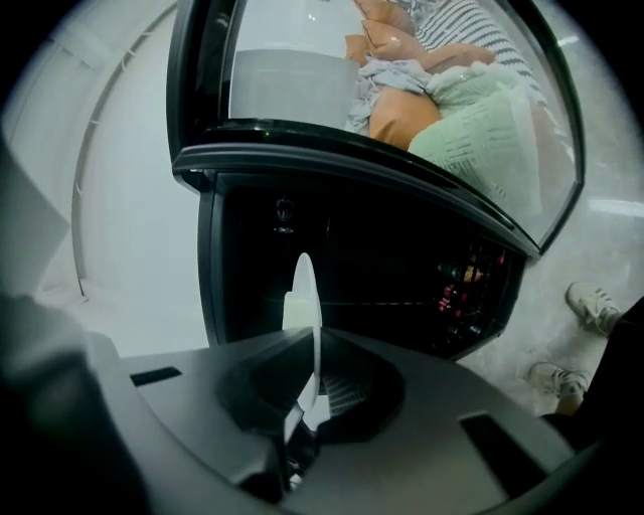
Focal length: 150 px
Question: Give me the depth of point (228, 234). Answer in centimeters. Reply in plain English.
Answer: About 17.5cm.

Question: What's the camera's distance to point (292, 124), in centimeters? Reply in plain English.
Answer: Looks like 10.3cm.

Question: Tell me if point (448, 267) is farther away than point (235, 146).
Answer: yes

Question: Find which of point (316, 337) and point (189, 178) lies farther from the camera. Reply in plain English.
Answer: Looks like point (189, 178).

